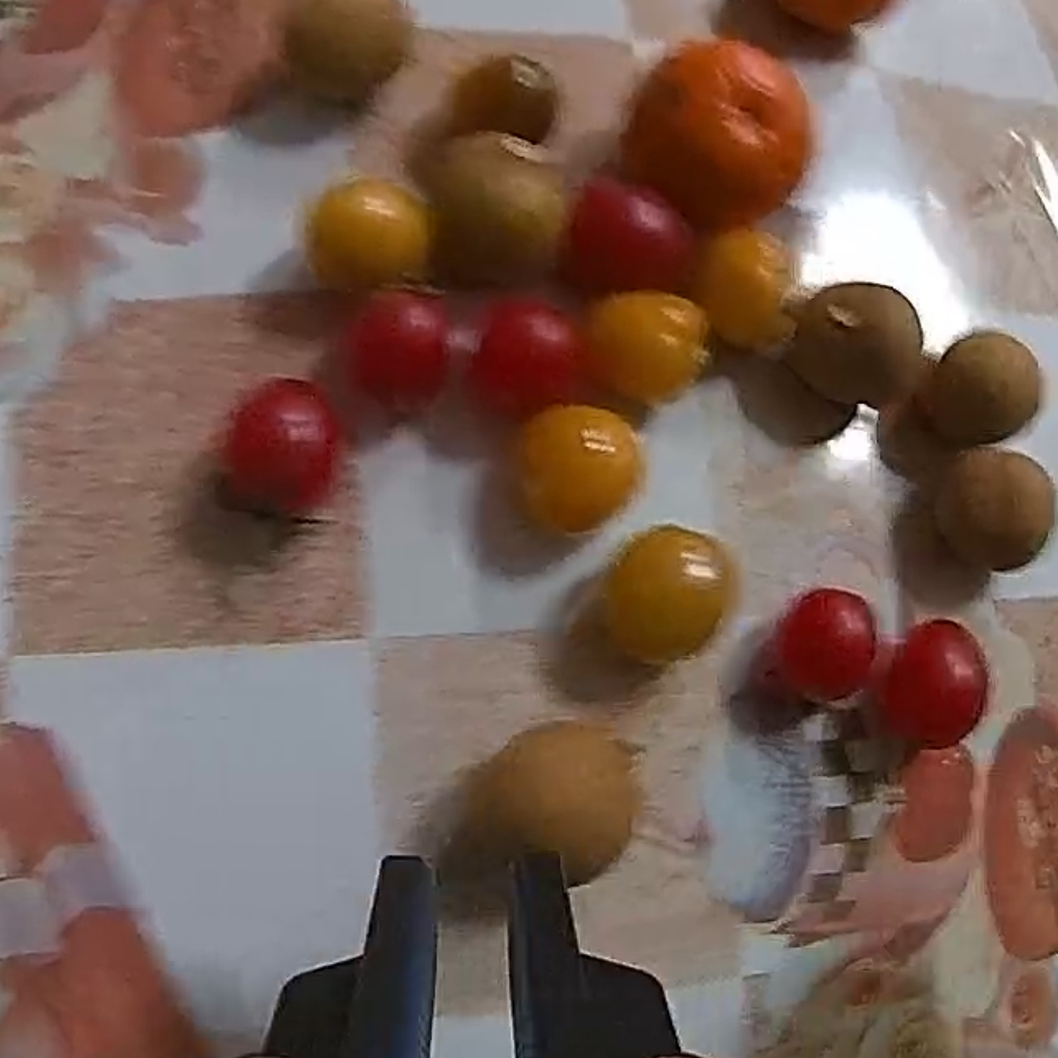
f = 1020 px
An instruction says 'move ___ from the yellow tomato near (x=572, y=454) to reach the red tomato near (x=938, y=676)' in the camera's view. Which word would make it wrong, left or right?
Answer: left
Which direction, right or left in the image, do you nudge the orange near (x=719, y=126) to move it nearer the red tomato near (x=938, y=676)?
Answer: right
In a swap of the kiwi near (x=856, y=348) and the yellow tomato near (x=572, y=454), is the kiwi's trip across the image toward the left or right?
Answer: left
Which half of the picture would contain the orange near (x=719, y=126), right or left, after a flip that keeps the top and bottom edges where they are?
Answer: left
To put the kiwi dead centre, is aiming the camera a bit more to the right the correct fix?
Answer: yes
